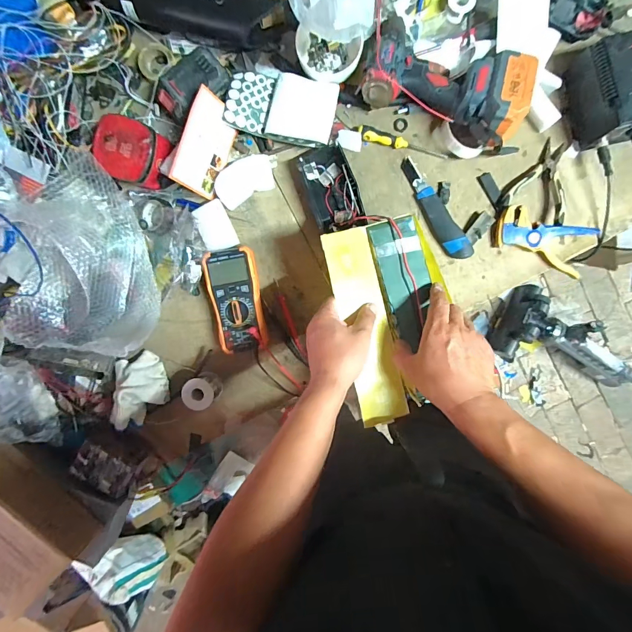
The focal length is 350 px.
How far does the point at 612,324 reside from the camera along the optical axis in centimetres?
136.0

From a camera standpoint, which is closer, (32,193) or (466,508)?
(466,508)

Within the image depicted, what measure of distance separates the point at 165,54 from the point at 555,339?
131.9 cm

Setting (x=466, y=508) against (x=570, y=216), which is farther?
(x=570, y=216)

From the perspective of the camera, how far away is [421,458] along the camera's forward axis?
0.409 meters

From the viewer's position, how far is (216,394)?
612mm

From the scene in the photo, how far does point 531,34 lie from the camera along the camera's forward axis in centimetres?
56.0

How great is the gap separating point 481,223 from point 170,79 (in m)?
0.562

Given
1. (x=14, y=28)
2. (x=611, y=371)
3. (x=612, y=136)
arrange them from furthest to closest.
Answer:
(x=611, y=371) > (x=612, y=136) > (x=14, y=28)

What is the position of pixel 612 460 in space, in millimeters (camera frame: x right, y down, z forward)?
(1170, 568, 1389)

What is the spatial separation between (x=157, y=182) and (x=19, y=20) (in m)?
0.271

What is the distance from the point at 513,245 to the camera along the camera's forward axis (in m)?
0.617

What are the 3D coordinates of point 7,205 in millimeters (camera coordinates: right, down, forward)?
(-461, -166, 527)

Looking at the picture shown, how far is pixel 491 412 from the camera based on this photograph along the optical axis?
1.217 ft

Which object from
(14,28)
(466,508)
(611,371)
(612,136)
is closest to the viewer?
(466,508)

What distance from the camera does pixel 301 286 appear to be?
25.40 inches

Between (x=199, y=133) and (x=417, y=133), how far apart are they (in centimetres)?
36.8

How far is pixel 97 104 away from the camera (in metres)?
0.614

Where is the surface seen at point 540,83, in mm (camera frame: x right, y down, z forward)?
(371, -385, 583)

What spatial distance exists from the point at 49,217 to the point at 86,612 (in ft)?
3.845

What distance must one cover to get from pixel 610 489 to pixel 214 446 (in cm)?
126.2

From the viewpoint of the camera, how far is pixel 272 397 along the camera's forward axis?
663 mm
